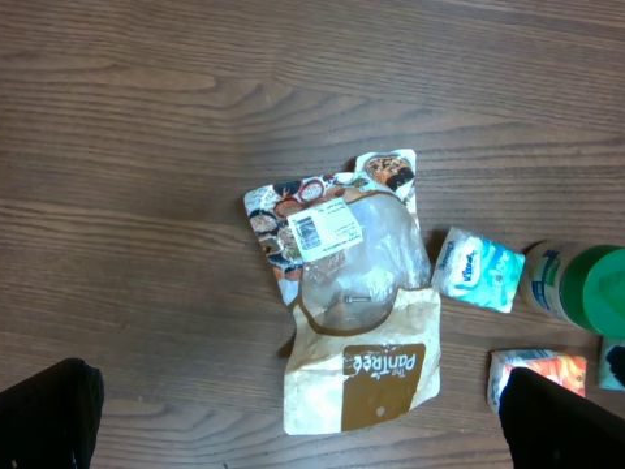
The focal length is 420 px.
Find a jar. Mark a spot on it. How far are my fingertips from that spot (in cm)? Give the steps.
Where the fingertips would meet: at (294, 385), depth ≈ 9.5 cm
Jar: at (599, 285), depth ≈ 29.4 cm
Forward = object depth − fingertip depth = 29.4 − 9.5 = 19.9 cm
Right of the fingertips ≈ 21.2 cm
Down from the fingertips ≈ 0.2 cm
Distance = √(forward² + right² + down²) = √(19.9² + 21.2² + 0.2²) = 29.1 cm
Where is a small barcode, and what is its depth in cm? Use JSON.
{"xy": [310, 240], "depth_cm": 31.6}
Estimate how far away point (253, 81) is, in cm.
35.7
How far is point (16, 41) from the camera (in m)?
0.346
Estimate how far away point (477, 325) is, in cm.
37.8
